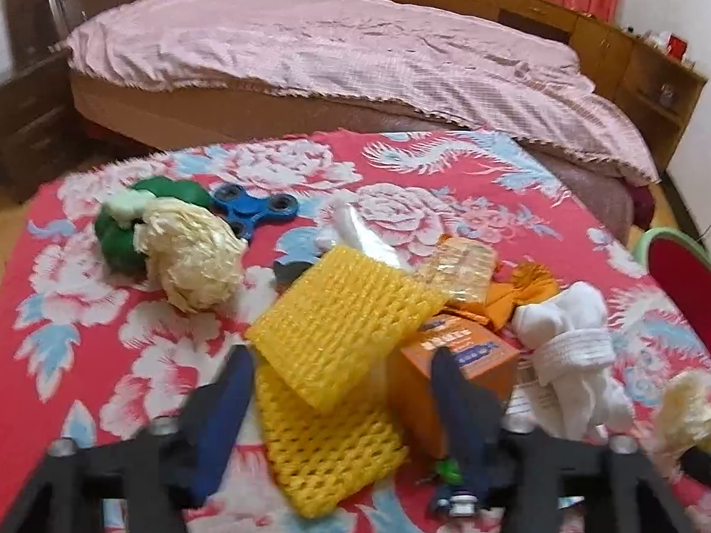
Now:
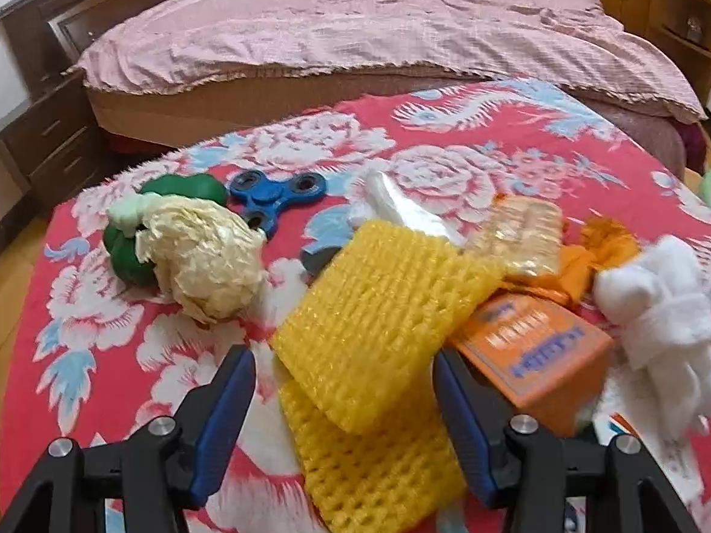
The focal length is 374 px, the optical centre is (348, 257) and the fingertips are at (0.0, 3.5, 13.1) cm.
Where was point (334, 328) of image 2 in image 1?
[307, 328]
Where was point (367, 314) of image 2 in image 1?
[336, 320]
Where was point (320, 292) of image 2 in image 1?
[295, 300]
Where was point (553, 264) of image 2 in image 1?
[481, 295]
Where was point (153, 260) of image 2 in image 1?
[148, 252]
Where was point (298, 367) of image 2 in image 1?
[274, 356]
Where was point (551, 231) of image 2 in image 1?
[484, 269]
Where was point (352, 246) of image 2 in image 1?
[323, 265]
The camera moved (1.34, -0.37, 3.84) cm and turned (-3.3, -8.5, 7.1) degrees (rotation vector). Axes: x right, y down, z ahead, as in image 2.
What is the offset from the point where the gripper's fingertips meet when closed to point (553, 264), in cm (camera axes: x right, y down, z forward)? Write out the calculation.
Same point in image 1: (481, 295)
Lens distortion: too large to triangulate
Depth by eye ≈ 14.1 cm
Right of the camera ≈ 8.7 cm
Down from the camera ≈ 0.3 cm
Offset = (right, down, depth) − fingertips = (8.7, 0.3, 14.1) − (0.0, 3.5, 13.1) = (8.7, -3.2, 1.0) cm
Between the fingers? no
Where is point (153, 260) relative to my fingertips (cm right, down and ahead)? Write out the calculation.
Same point in image 1: (148, 252)
Lens distortion: large, but it mostly cancels out here
With the camera's turn undone = (148, 252) rotated by (3.3, 8.5, -7.1) degrees = (214, 251)
Shift in x = 214 − 153 = 61 px
Pixels from centre = 214 − 348 = -134 px
Depth = (focal length × move right − pixels from centre × move ahead) / shift = (374 × 1.34 − (-134) × 3.84) / 61 = (501.16 − (-514.56)) / 61 = 1015.72 / 61 = 16.7 cm
Right of the camera ≈ -9.7 cm
Down from the camera ≈ 0.1 cm
Offset = (right, down, depth) − fingertips = (-9.7, 0.1, 16.7) − (0.0, 3.5, 13.1) = (-9.7, -3.4, 3.6) cm
Between the fingers? no
